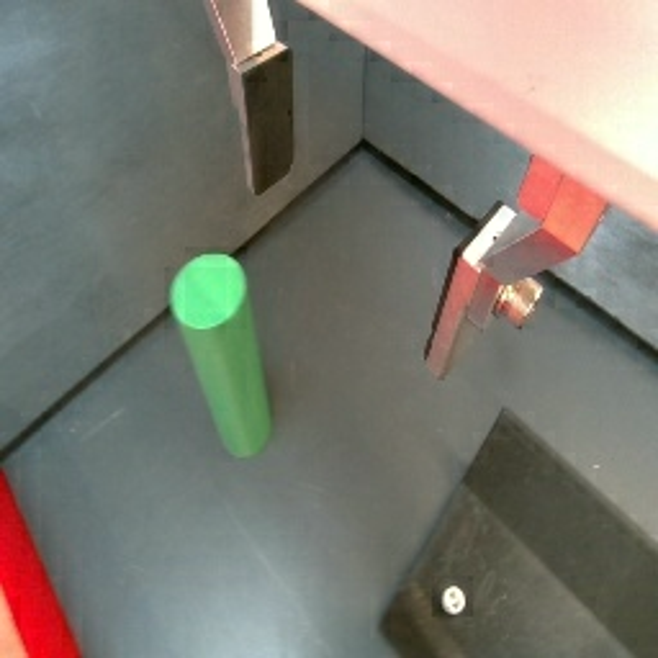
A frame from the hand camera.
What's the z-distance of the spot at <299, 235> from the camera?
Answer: 0.332 m
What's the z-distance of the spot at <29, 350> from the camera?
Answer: 0.246 m
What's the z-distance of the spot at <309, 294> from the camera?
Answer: 0.304 m
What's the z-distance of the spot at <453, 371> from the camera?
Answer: 0.272 m
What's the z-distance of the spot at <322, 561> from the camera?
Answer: 0.219 m
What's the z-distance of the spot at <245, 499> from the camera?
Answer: 0.235 m
